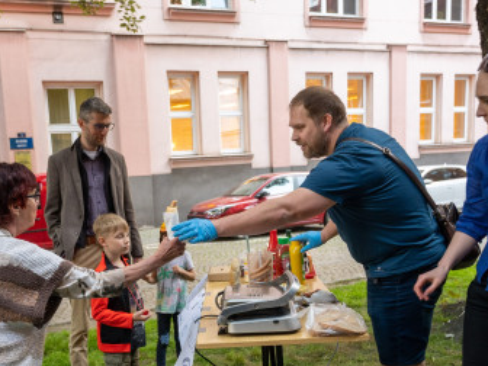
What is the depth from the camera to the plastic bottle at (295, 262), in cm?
343.4
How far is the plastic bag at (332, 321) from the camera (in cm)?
252.7
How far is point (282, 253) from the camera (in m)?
3.629
